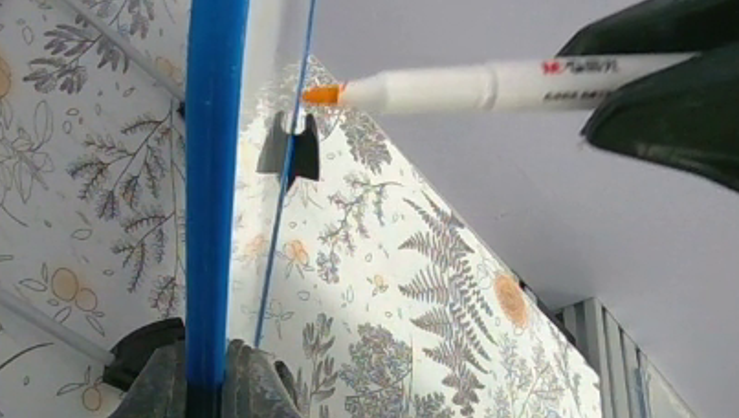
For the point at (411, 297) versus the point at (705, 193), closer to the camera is the point at (411, 297).
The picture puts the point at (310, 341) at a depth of 37.0 centimetres.
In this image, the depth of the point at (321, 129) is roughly 46.4 centimetres.
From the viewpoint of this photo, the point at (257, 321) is 34.4 centimetres away.
